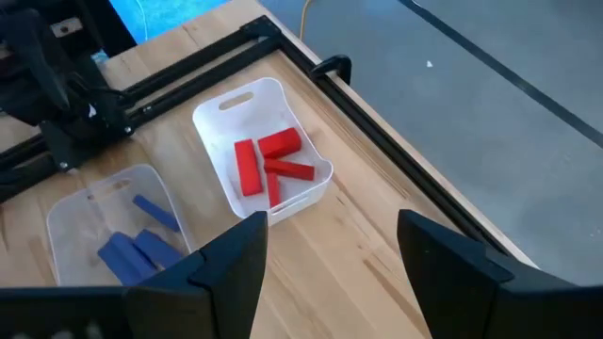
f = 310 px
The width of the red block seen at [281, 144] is 3.8 cm.
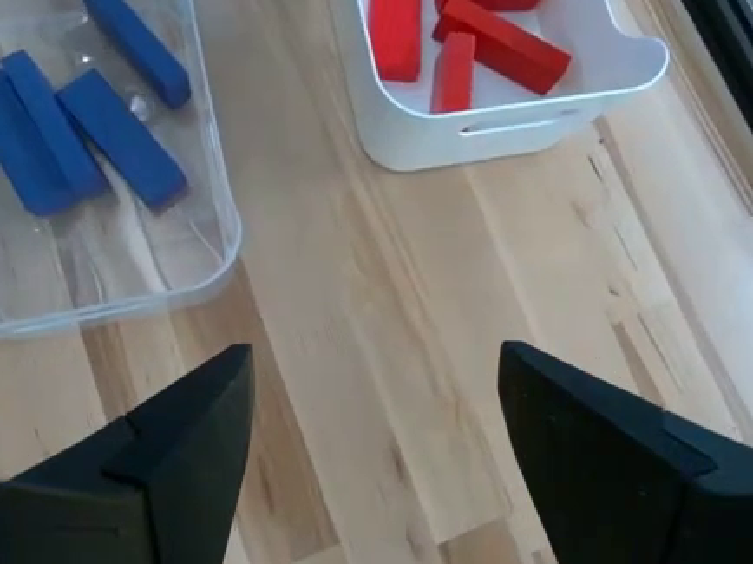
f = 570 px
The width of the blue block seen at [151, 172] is 2.3 cm.
